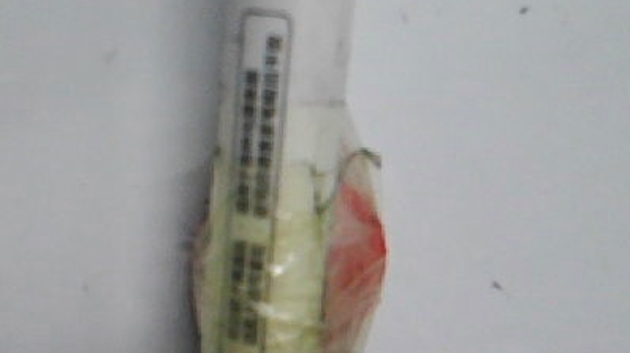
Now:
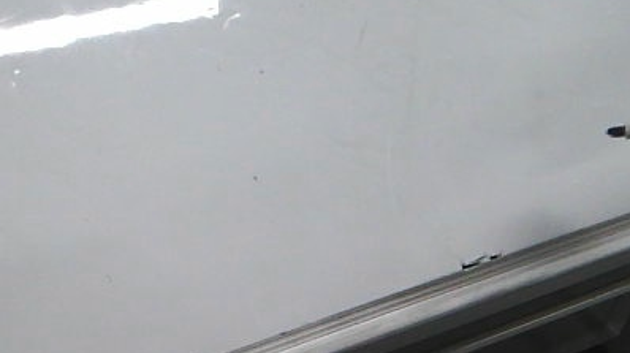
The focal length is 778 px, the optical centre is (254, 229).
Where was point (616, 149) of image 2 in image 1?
out of view
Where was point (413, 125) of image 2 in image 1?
out of view
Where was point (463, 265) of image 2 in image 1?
out of view
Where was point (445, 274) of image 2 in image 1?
out of view
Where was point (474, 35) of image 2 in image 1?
out of view
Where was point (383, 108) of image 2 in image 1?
out of view
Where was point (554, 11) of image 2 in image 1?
out of view
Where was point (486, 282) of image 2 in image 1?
out of view
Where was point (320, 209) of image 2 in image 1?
out of view
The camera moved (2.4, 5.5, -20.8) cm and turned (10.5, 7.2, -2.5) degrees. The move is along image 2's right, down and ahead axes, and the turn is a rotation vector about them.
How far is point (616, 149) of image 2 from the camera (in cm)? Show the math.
Match in image 1: out of view, so can't triangulate
Depth ≈ 41.2 cm
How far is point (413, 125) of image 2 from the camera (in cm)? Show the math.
Match in image 1: out of view, so can't triangulate
Depth ≈ 36.7 cm
